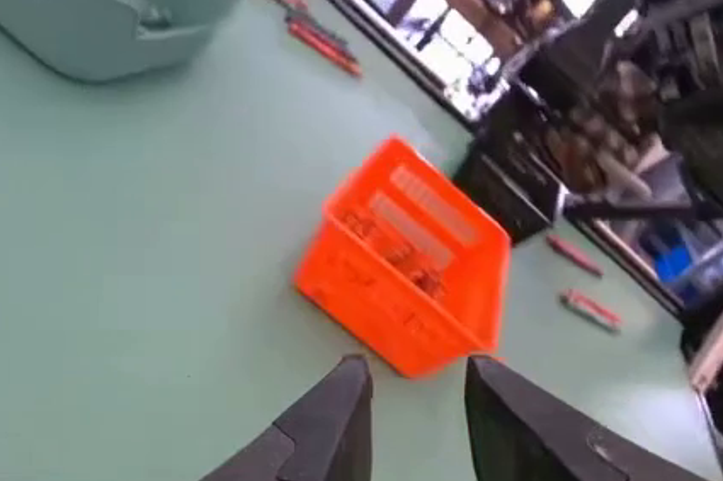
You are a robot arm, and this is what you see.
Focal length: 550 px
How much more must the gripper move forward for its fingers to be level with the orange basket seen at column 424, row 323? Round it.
I'd say 8 inches.
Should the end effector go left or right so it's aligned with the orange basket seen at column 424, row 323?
The answer is right.
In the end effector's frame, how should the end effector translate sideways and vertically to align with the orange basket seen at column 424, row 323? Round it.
Move 1 inch right and 3 inches down.
